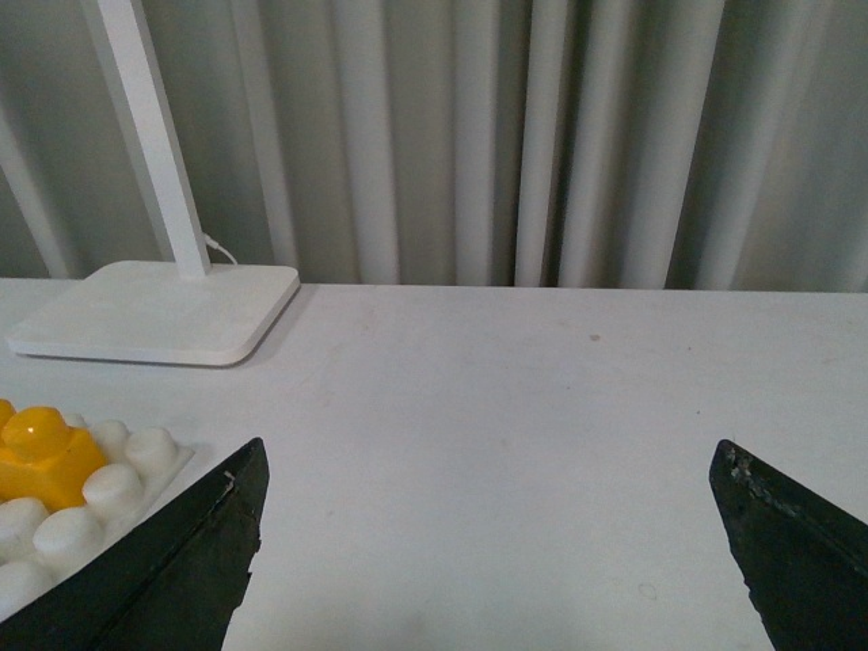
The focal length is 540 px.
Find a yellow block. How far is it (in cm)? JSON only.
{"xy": [49, 457], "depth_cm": 25.9}
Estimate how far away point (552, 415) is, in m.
0.371
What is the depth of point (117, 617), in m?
0.060
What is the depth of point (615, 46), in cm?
44.2
